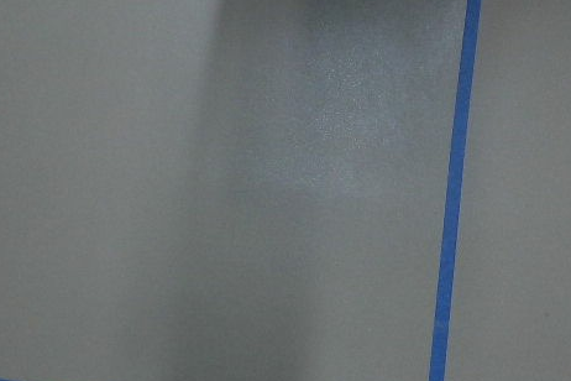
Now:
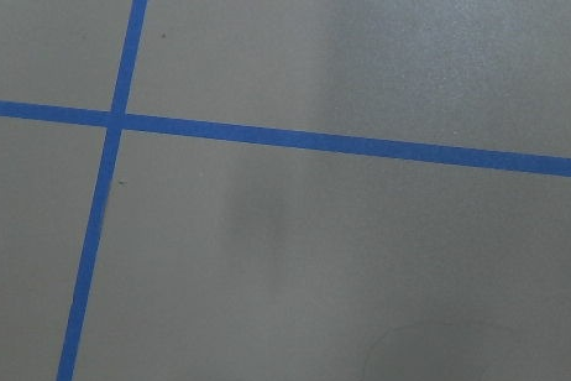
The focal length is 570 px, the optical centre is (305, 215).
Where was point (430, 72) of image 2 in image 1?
[117, 326]
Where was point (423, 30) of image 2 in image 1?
[114, 288]
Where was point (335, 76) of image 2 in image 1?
[36, 326]
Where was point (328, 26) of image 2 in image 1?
[33, 279]
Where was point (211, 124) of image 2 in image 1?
out of view
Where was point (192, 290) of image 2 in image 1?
out of view
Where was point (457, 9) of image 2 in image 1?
[144, 270]
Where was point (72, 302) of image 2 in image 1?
out of view
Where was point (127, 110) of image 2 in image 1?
out of view
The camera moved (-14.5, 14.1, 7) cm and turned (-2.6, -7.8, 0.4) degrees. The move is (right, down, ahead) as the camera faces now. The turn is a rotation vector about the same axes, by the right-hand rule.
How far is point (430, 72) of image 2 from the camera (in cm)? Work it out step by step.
Match in image 1: (117, 326)
Lens distortion: small
Corrected for the turn = (117, 326) rotated by (2.6, 7.8, -0.4) degrees = (202, 297)
Shift in x = 202 - 430 = -228 px
Pixels from centre = 202 - 305 = -103 px
Depth = (focal length * move right - pixels from centre * move ahead) / shift = (570 * (-14.5) - (-103) * 7) / (-228) = (-8265 - (-721)) / (-228) = -7544 / (-228) = 33.1 cm
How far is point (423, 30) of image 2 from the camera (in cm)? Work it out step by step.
Match in image 1: (114, 288)
Lens distortion: small
Corrected for the turn = (114, 288) rotated by (2.6, 7.8, -0.4) degrees = (198, 261)
Shift in y = 261 - 30 = 231 px
Pixels from centre = 261 - 215 = 46 px
Depth = (focal length * move down - pixels from centre * move ahead) / shift = (570 * 14.1 - 46 * 7) / 231 = (8037 - 322) / 231 = 7715 / 231 = 33.4 cm
